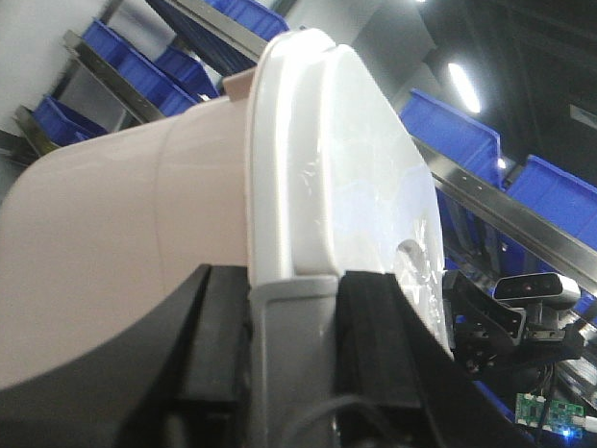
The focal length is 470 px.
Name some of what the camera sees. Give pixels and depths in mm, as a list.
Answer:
- white translucent lid (345, 175): 131 mm
- white bin (135, 242): 157 mm

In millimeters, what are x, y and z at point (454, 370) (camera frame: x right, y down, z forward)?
(26, 25, 84)

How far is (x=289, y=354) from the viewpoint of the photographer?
0.099m

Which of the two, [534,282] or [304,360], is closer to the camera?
[304,360]

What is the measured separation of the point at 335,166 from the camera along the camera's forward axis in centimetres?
12.4

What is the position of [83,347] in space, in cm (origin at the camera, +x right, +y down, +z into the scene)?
(-7.6, 4.4, 17.0)

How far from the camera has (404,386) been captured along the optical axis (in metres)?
0.078

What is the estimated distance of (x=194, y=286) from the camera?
0.103m

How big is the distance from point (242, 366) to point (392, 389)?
27 millimetres

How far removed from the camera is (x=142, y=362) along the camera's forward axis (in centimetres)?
7.3

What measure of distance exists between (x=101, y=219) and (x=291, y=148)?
0.282ft

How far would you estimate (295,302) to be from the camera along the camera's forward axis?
10.3cm

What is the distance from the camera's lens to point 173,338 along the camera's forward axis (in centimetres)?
8.1

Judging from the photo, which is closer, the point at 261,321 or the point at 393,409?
the point at 393,409

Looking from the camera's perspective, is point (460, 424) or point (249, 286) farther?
point (249, 286)

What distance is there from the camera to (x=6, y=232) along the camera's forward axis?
7.49 inches

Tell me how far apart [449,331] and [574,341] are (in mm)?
94

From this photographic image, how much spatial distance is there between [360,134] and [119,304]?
98mm
